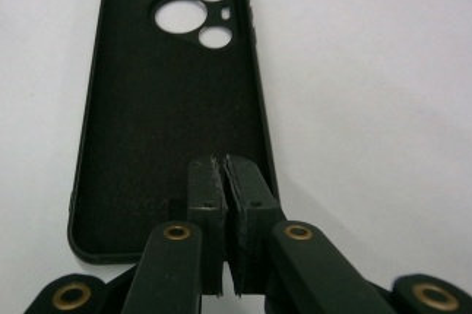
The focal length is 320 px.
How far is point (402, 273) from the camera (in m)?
0.114
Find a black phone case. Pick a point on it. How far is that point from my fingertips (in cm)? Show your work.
Where the fingertips would meet: at (217, 186), depth ≈ 11.2 cm
Black phone case: at (174, 108), depth ≈ 14.7 cm
Ahead = object depth - fingertip depth = 14.7 - 11.2 = 3.5 cm
Right of the fingertips ≈ -1.7 cm
Down from the fingertips ≈ -3.3 cm
Total distance = √(ahead² + right² + down²) = √(3.5² + (-1.7)² + (-3.3)²) = 5.1 cm
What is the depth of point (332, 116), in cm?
14.5
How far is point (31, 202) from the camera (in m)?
0.131
